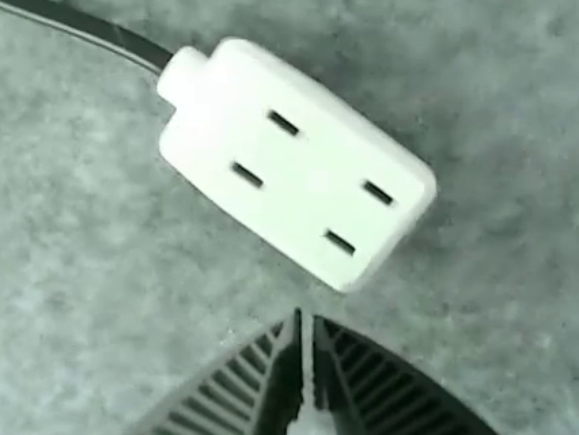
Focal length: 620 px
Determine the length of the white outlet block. 5.1 centimeters
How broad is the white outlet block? 2.9 centimeters
